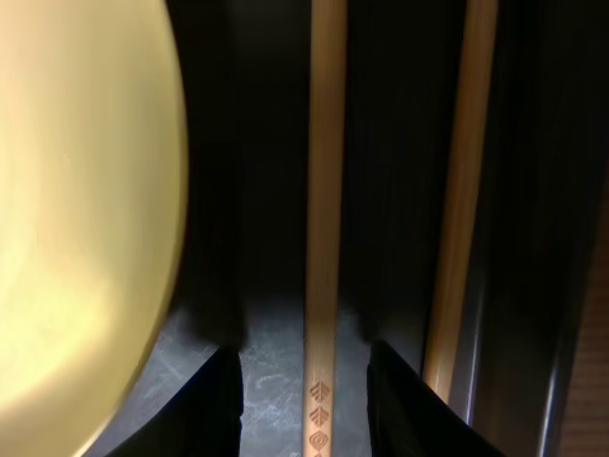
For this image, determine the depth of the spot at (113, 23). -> Somewhere near 80 mm.
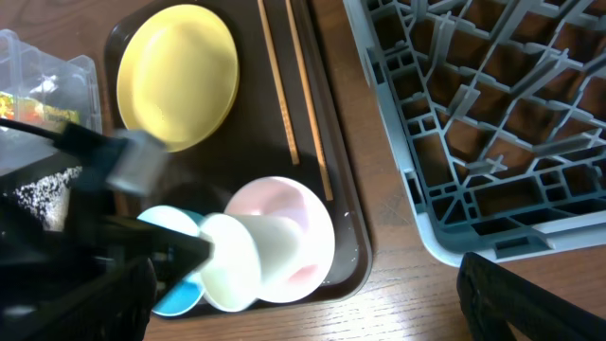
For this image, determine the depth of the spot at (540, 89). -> Somewhere near 263 mm.
